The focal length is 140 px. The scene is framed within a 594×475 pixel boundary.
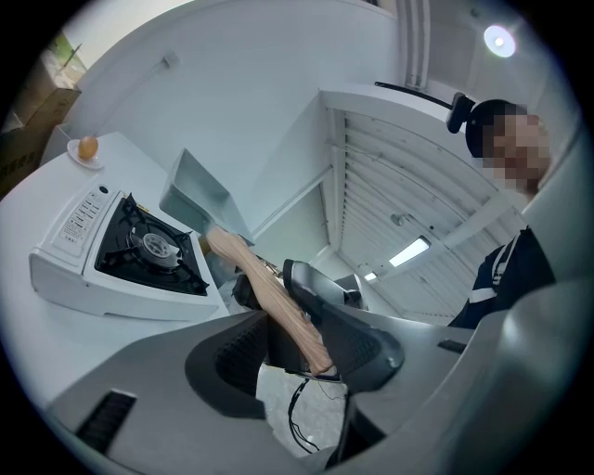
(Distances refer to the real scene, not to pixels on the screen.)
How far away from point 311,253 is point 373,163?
11.411 feet

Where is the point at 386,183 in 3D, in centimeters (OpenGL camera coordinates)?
(126.6, 77.7, -172.9)

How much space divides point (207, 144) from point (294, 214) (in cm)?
194.9

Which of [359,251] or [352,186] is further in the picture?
[359,251]

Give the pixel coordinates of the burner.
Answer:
(148, 246)

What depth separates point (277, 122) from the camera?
3.689 ft

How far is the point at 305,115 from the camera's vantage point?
1.229 meters

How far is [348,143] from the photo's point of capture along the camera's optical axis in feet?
5.711

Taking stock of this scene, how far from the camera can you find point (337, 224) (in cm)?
376.4

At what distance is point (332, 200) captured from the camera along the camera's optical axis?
2936 mm

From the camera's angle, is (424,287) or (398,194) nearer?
(398,194)

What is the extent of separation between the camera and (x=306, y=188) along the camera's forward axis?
2040 millimetres

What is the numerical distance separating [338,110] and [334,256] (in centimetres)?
426.5

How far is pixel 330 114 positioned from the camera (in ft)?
4.351

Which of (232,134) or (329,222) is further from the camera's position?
(329,222)

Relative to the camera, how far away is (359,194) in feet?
7.944

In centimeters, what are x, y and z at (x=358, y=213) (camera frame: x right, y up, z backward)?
(133.6, 52.1, -290.1)

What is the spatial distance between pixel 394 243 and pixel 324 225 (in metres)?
1.968
